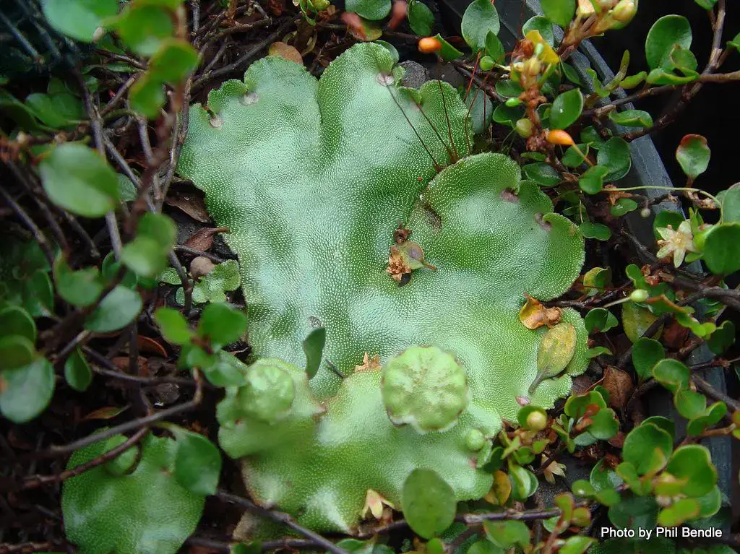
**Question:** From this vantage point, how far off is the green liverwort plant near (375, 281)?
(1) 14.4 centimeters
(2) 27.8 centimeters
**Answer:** (1)

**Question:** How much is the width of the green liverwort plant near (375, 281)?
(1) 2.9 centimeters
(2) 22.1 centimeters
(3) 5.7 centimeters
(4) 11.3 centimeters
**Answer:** (3)

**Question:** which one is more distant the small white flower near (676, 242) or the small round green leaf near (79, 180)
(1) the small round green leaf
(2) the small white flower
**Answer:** (2)

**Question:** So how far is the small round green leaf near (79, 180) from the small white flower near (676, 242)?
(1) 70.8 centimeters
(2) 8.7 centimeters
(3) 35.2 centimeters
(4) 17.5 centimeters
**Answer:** (2)

